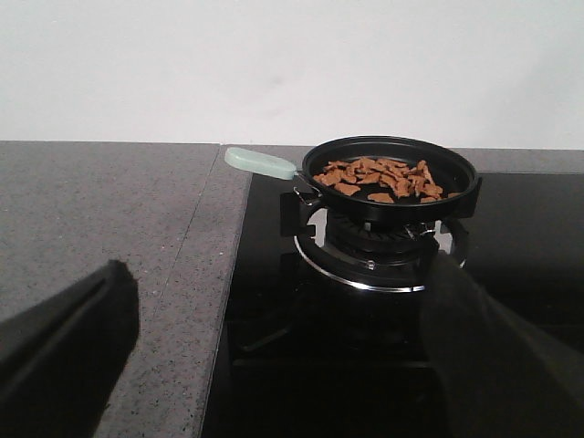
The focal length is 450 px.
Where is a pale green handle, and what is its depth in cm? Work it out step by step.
Pixel: (254, 161)
Endpoints: (224, 155), (295, 171)
Apparent span = √((295 - 224)² + (171 - 155)²) = 73 px
Real span ≈ 6.3 cm
Distance = focal length · real span / apparent span = 450 · 6.3 / 73 = 38.8 cm
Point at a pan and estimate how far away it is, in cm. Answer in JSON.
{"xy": [453, 172], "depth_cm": 45.3}
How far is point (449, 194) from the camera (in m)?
0.430
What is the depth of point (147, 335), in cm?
35.9
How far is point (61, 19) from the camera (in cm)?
62.3
